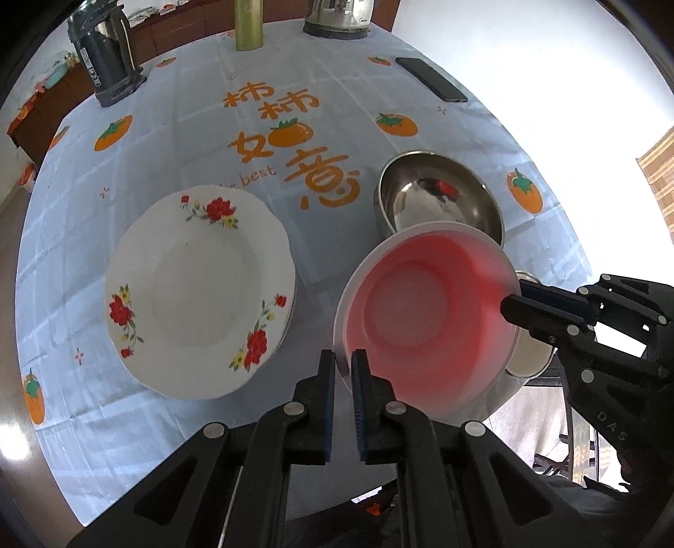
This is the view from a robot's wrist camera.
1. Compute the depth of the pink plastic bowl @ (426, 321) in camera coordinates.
0.173 m
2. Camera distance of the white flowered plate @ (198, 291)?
0.200 m
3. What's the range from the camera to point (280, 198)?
0.246 m
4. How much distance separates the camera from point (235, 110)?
0.277 m
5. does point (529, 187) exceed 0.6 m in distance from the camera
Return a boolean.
False
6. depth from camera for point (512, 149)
0.336 m
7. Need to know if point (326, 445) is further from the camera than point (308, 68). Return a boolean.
False
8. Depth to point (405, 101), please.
0.321 m
